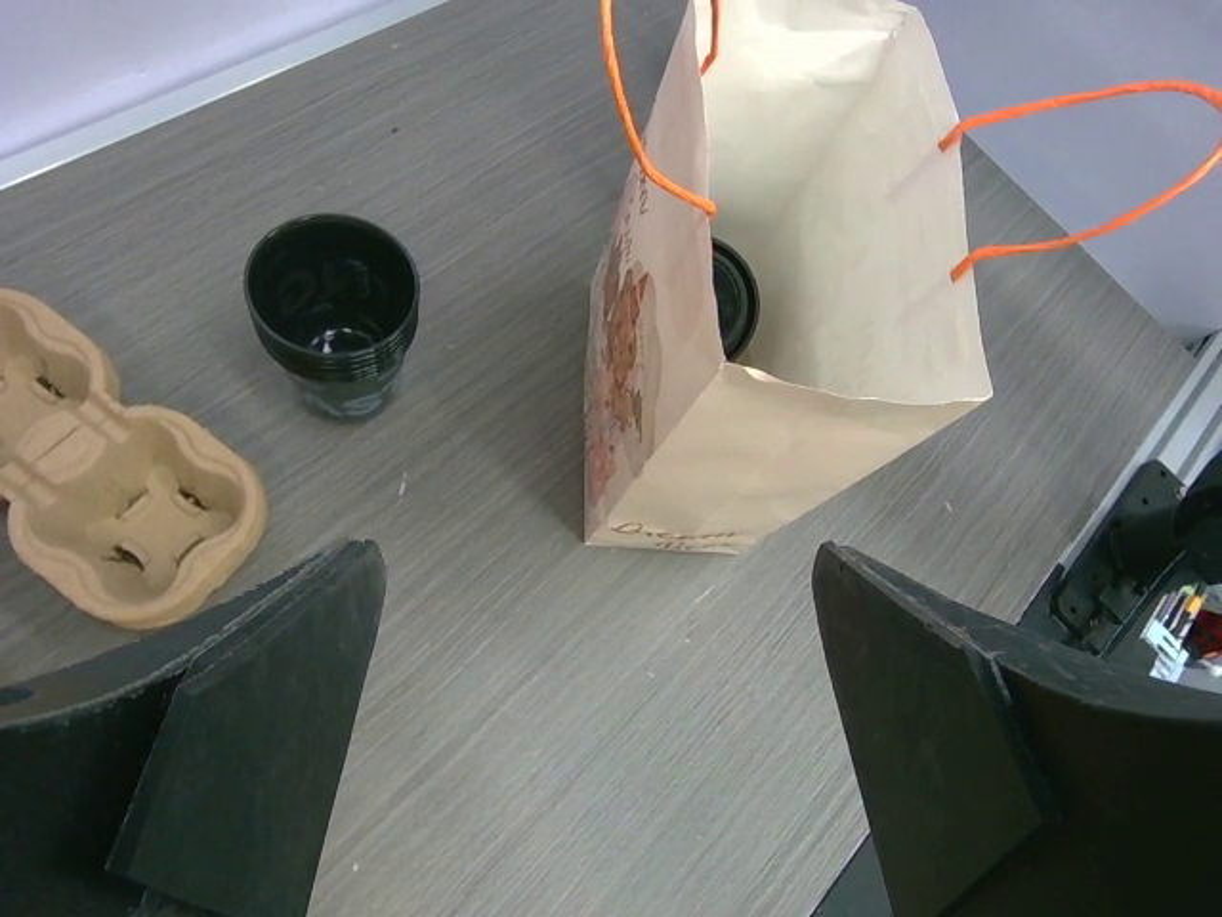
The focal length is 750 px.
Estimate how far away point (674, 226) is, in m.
0.320
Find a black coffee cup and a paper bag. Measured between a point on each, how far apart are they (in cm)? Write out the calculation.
Black coffee cup: pixel (736, 291), depth ≈ 45.9 cm
Paper bag: pixel (812, 125), depth ≈ 42.7 cm
Difference across the image ≈ 9.6 cm
Depth difference = 45.9 - 42.7 = 3.2 cm
Straight-line distance = √(difference across the image² + depth difference²) = √(9.6² + 3.2²) = 10.1 cm
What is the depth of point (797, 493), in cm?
39.7
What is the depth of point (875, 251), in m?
0.388
